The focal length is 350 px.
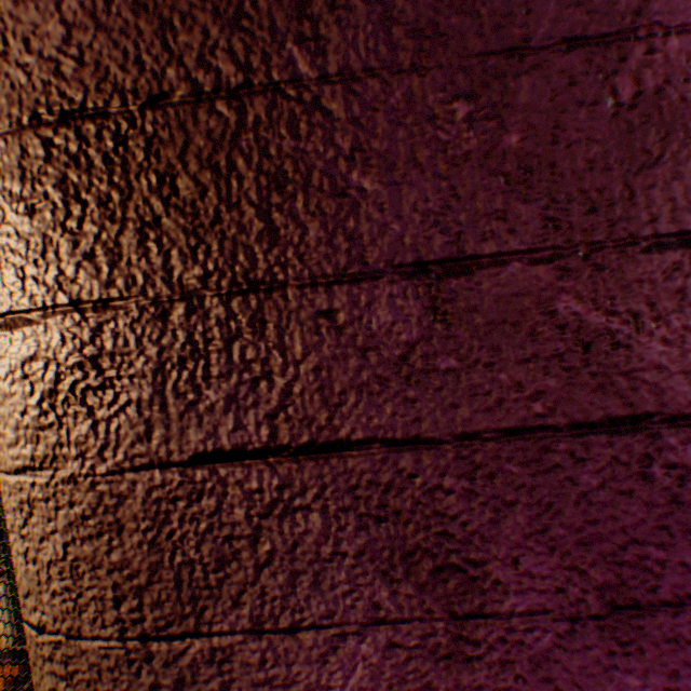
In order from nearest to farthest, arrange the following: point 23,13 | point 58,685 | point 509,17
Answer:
point 509,17
point 23,13
point 58,685

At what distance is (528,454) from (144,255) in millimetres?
952

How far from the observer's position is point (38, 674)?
3.00ft

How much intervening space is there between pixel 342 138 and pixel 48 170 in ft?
2.15

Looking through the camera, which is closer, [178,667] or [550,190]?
[550,190]

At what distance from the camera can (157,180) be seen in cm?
75

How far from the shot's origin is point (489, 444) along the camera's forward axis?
2.48ft

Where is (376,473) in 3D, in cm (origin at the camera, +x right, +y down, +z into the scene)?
(7, 29, 77)

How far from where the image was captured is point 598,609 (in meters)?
0.77

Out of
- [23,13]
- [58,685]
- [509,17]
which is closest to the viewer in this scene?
[509,17]

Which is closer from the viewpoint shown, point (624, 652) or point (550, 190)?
point (550, 190)

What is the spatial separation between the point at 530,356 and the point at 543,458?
225mm

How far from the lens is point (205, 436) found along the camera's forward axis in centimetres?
78

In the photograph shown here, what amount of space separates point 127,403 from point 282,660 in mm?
698

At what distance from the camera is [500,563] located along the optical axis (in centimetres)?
77

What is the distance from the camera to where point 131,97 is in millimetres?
745

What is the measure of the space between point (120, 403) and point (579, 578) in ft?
3.61

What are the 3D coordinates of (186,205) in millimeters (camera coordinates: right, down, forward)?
(-348, -305, 754)

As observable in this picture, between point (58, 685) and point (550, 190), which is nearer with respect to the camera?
point (550, 190)

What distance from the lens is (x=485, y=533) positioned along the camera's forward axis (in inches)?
30.3

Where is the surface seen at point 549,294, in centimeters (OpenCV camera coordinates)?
(43, -11, 73)

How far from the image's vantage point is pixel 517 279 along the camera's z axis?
0.73m

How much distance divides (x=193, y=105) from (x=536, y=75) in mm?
717
